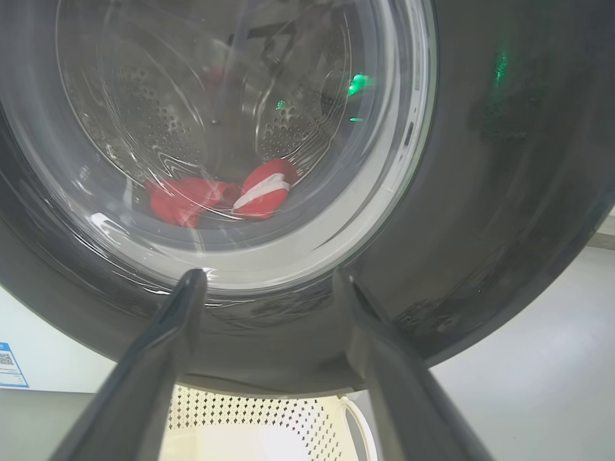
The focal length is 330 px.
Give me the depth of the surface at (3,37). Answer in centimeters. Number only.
20.4
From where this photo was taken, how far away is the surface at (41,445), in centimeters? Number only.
39.4
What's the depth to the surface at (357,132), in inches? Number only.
11.9
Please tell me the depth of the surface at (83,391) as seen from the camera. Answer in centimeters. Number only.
44.0
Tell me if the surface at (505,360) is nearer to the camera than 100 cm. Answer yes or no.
yes
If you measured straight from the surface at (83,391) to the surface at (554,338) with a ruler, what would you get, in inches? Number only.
42.6
